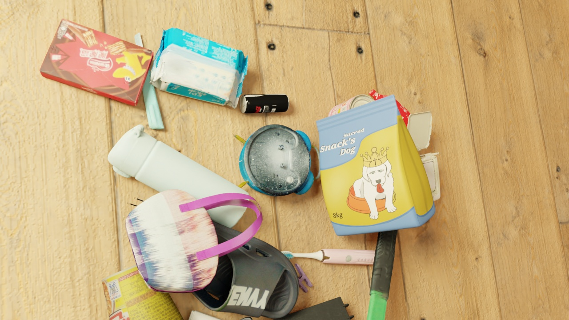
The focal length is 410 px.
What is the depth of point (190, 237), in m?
0.502
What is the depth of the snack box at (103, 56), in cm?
59.8
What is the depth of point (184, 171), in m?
0.574
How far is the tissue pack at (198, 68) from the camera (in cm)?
64.6
